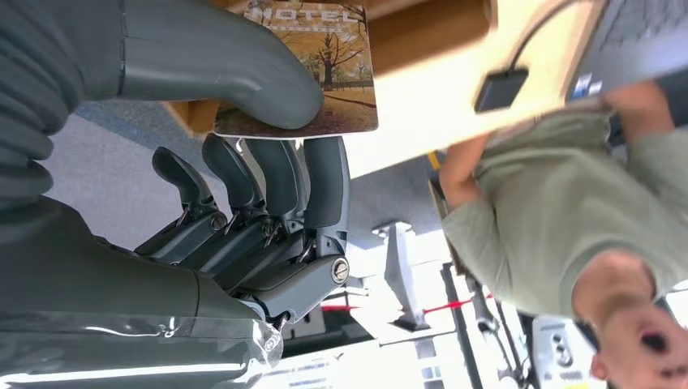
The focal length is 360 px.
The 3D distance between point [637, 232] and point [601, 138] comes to 28.3cm.
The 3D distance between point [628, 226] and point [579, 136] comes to 27.9cm.
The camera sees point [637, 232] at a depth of 79.0cm.
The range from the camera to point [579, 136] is 96.2cm.
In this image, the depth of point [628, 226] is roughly 79.8cm.
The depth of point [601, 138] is 94.7cm.
